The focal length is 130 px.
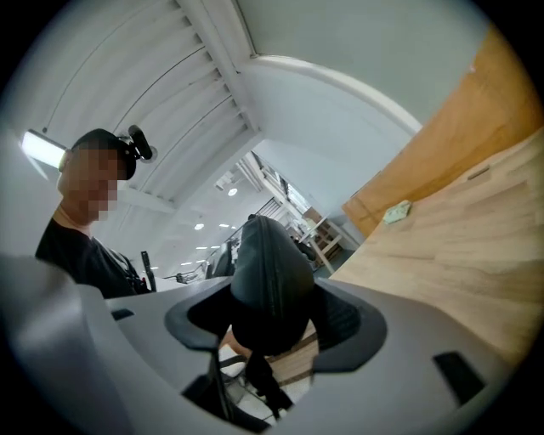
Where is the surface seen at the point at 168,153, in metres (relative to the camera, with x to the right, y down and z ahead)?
(-1.318, -0.777, 1.300)

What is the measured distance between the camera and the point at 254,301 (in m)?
0.073

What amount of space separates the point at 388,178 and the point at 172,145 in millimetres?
2179

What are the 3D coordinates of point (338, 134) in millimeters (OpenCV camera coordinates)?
(489, -578, 790)

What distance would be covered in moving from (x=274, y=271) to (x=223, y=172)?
83.26 inches

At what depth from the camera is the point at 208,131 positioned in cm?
147.8

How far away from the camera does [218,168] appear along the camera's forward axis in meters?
1.817

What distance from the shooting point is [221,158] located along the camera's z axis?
72.43 inches

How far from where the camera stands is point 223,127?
1.584m

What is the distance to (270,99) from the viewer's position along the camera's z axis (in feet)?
3.420

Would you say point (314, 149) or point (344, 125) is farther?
point (314, 149)

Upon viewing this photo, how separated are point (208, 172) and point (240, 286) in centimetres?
212.3

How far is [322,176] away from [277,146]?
88.0 centimetres

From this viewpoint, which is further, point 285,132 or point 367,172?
point 285,132

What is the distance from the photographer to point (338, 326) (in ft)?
0.203

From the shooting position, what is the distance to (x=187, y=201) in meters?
1.830

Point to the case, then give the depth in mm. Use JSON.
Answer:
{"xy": [267, 273], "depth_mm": 82}

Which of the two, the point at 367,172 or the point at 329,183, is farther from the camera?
the point at 329,183
